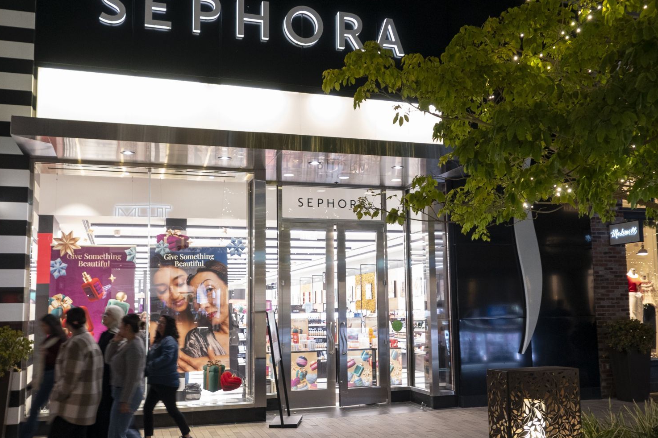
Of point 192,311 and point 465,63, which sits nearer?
point 465,63

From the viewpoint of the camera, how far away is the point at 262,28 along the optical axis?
10.1 meters

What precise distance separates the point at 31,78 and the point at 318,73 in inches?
175

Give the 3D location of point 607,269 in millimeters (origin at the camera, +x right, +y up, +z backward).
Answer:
(5218, -949, -11770)

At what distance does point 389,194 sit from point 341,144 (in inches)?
106

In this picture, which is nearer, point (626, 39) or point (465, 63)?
point (626, 39)

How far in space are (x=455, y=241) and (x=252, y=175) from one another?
12.0 ft

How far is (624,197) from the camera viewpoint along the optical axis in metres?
5.34

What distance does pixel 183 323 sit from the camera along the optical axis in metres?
9.37

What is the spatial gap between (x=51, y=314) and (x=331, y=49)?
6286 millimetres

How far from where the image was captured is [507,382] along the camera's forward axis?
498 cm

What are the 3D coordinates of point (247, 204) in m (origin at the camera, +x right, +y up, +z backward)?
(-1.33, 0.24, -9.98)

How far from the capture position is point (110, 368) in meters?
6.46

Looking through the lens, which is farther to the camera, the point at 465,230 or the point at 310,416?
the point at 310,416

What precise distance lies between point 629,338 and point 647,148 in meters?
7.88

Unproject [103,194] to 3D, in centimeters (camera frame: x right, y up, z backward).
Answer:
(-346, 38, -931)

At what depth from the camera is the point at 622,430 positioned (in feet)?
18.8

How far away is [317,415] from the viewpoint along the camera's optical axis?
386 inches

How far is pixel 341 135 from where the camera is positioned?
1059cm

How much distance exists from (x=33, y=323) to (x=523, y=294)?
8.04 metres

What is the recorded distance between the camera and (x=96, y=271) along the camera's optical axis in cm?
905

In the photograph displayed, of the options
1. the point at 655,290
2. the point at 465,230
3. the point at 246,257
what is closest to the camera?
the point at 465,230

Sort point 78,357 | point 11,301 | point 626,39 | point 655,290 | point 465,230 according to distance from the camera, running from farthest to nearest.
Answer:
point 655,290 > point 11,301 > point 465,230 > point 78,357 > point 626,39
